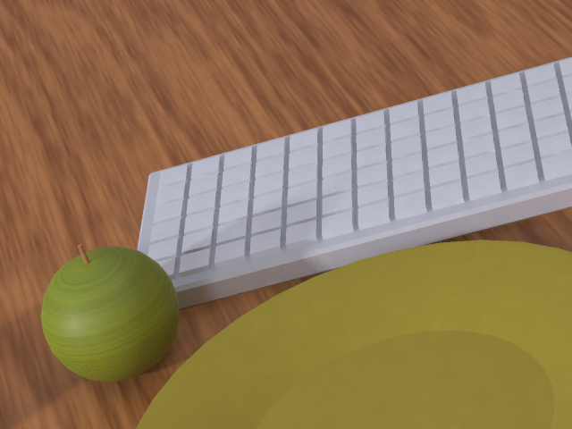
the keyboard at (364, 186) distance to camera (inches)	38
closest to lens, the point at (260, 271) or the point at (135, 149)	point at (260, 271)
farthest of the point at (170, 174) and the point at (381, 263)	point at (170, 174)
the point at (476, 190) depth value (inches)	37
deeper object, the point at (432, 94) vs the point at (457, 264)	point at (432, 94)
